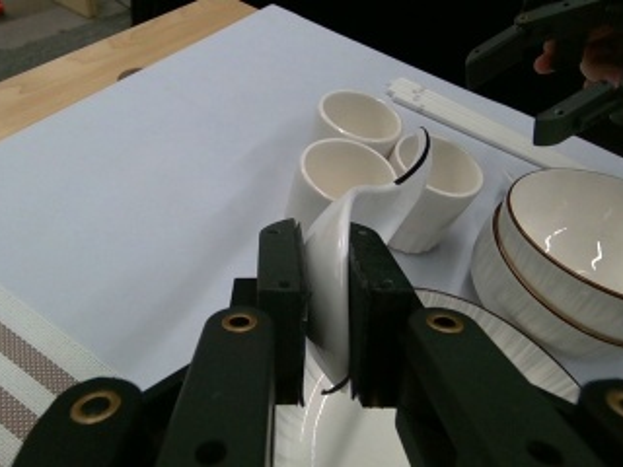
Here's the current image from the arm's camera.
[INFO] closest between the point at 26,154 and the spoon at 329,273: The spoon at 329,273
[INFO] closest between the point at 267,347 and the point at 409,150: The point at 267,347
[INFO] closest between the point at 520,304 and the point at 174,199: The point at 520,304
[INFO] closest between the point at 18,32 and the point at 302,193: The point at 302,193
[INFO] the point at 174,199 to the spoon at 329,273 dist: 23.5 cm
[INFO] Euclidean distance the point at 520,304 to the point at 409,150: 12.4 cm
